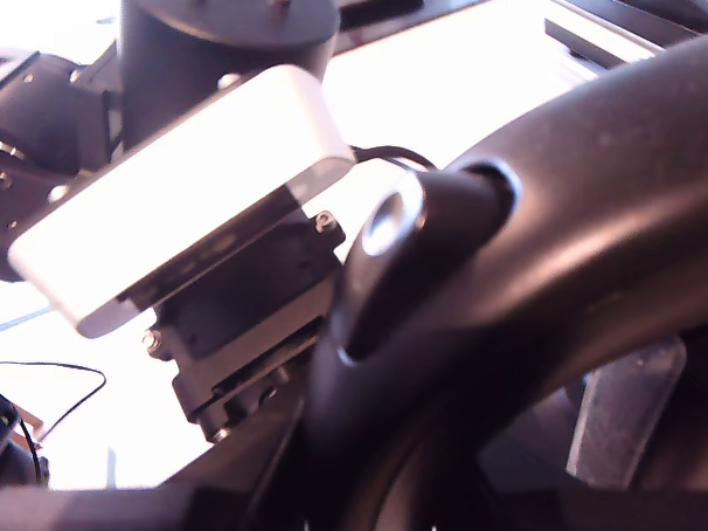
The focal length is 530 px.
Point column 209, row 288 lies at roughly 7in from the camera.
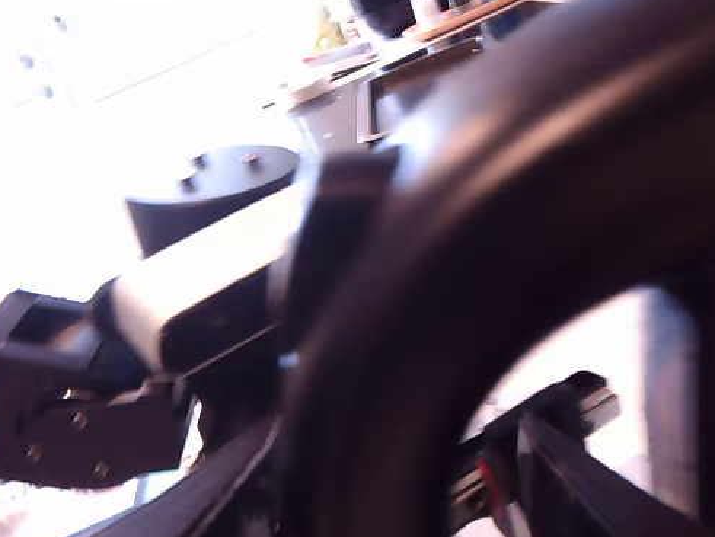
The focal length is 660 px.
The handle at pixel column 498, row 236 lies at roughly 3in from the camera.
